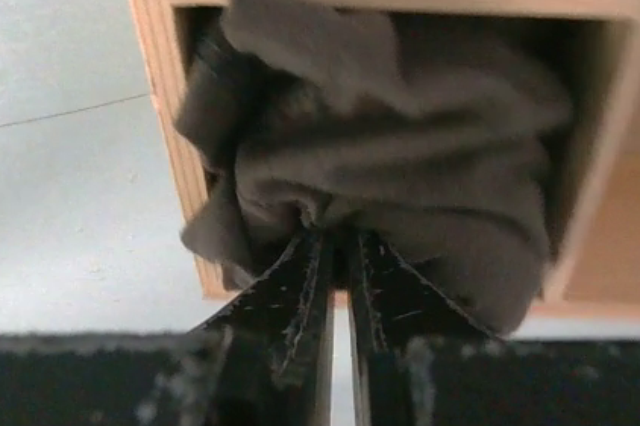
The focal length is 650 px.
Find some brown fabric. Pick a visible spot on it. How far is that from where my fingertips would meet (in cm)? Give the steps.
Where the fingertips would meet: at (341, 214), depth ≈ 14.9 cm
Brown fabric: at (379, 140), depth ≈ 10.9 cm
Forward = object depth − fingertip depth = 10.9 − 14.9 = -4.0 cm
Right of the fingertips ≈ 0.7 cm
Down from the fingertips ≈ -1.7 cm
Distance = √(forward² + right² + down²) = √((-4.0)² + 0.7² + (-1.7)²) = 4.4 cm
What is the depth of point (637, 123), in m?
0.173
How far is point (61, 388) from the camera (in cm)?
3.3
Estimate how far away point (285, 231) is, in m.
0.123
